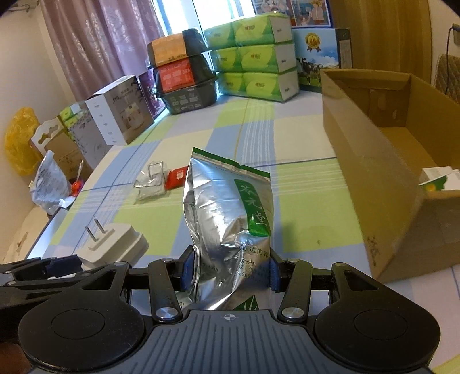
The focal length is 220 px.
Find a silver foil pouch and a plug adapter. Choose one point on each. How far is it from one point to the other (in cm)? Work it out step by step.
Silver foil pouch: at (227, 196), depth ≈ 13.6 cm
Plug adapter: at (118, 242), depth ≈ 17.1 cm
Offset across the image ≈ 10.4 cm
Depth offset = 17.1 - 13.6 = 3.5 cm
Straight-line distance = √(offset across the image² + depth offset²) = √(10.4² + 3.5²) = 11.0 cm
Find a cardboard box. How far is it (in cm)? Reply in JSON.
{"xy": [390, 126], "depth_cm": 35.6}
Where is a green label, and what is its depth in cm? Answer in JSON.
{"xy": [258, 222], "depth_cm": 12.5}
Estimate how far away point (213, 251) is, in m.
0.12
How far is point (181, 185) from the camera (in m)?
0.39
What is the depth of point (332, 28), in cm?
38.4
